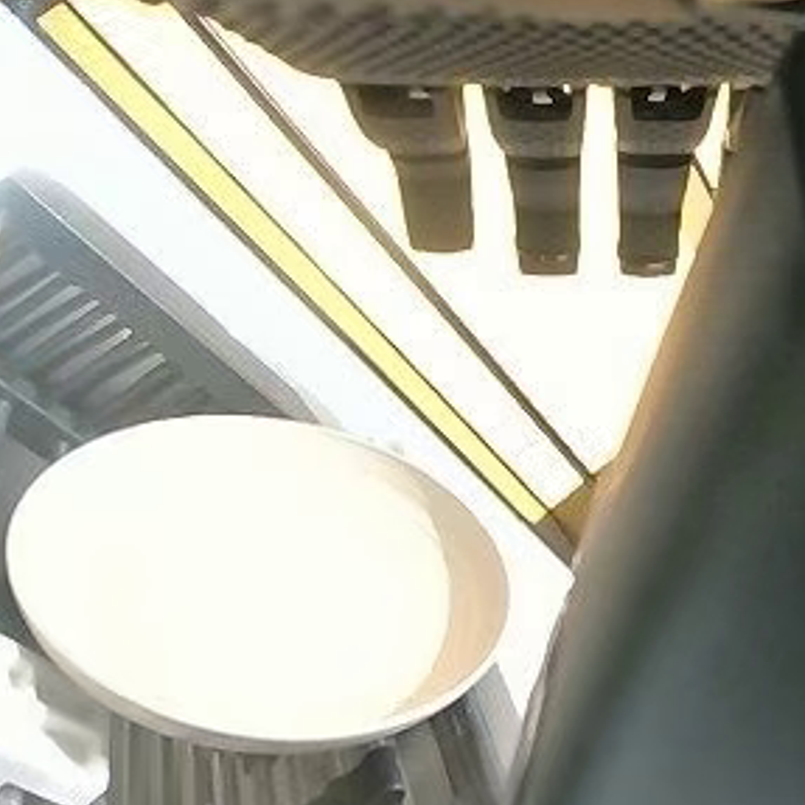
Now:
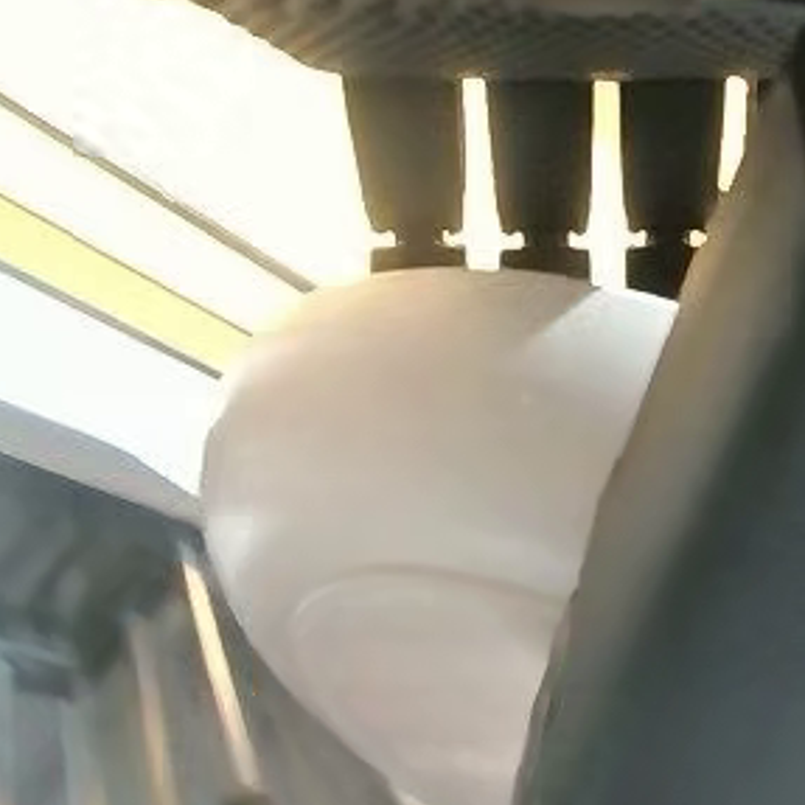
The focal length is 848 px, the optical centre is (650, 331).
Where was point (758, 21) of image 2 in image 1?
on the gripper
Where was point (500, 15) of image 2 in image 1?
on the gripper
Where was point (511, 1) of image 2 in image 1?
on the gripper
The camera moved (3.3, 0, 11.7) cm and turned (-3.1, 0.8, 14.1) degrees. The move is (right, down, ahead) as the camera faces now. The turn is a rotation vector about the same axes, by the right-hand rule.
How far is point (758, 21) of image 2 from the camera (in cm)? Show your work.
Same point in image 1: it moves with the camera, so can't triangulate
Depth ≈ 6.8 cm
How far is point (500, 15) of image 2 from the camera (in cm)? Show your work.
Same point in image 1: it moves with the camera, so can't triangulate
Depth ≈ 6.6 cm
